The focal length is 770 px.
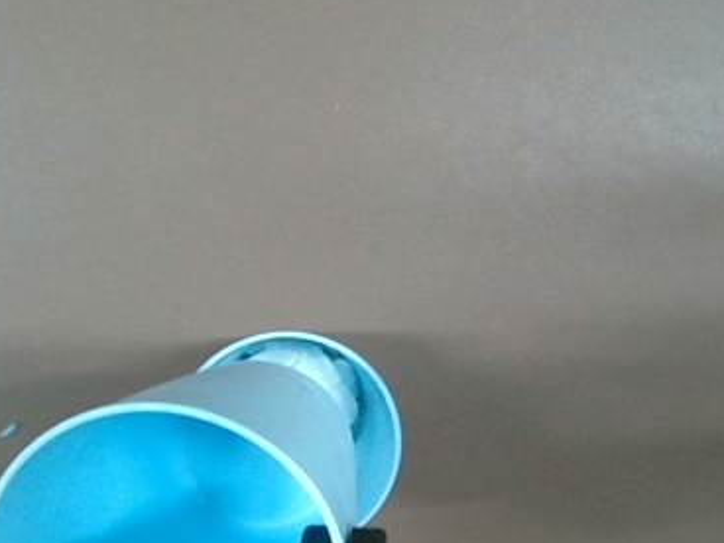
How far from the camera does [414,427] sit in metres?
0.336

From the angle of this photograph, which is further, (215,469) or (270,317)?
(270,317)

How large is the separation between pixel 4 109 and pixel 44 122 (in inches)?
0.65

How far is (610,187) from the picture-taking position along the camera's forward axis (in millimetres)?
336

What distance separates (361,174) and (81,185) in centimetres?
11.7

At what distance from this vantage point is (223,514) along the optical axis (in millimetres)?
226

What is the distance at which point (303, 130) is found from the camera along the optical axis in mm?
329

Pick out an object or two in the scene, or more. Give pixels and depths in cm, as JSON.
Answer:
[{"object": "held blue cup", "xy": [160, 510], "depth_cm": 21.1}]

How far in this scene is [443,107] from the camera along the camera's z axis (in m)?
0.331

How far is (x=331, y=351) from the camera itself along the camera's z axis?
1.093 feet

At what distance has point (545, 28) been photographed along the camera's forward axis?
332 millimetres

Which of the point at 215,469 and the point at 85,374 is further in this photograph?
the point at 85,374

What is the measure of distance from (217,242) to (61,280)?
0.067 meters

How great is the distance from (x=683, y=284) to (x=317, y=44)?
0.634 feet

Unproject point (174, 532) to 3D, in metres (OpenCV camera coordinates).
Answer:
(-0.052, 0.073, 0.210)

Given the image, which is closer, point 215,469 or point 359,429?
point 215,469

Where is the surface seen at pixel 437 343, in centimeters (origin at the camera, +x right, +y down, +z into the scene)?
(3.4, 3.2, 33.5)

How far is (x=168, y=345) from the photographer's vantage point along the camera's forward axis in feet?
1.083
